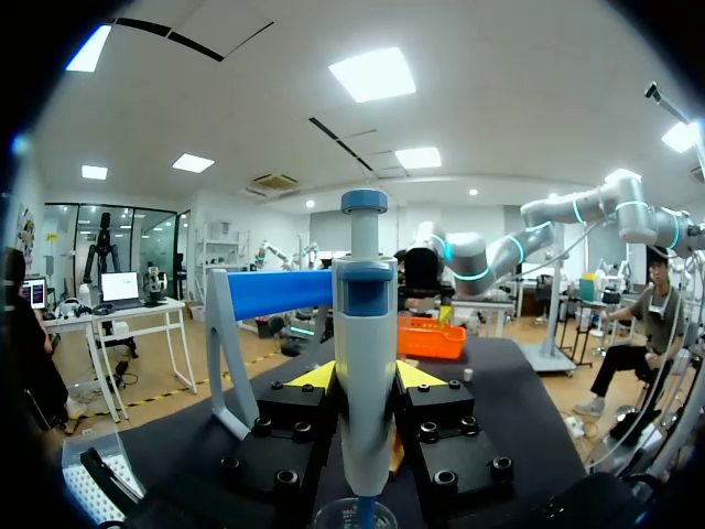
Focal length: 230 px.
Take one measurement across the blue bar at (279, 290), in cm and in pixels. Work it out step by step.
Actual span: about 6.5 cm
Endpoints: (279, 271), (281, 311)
Span in pixels = sqrt((281 - 279)^2 + (311 - 271)^2) = 40 px
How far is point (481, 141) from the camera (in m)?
2.368
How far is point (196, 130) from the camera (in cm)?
184.4
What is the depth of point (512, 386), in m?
0.441
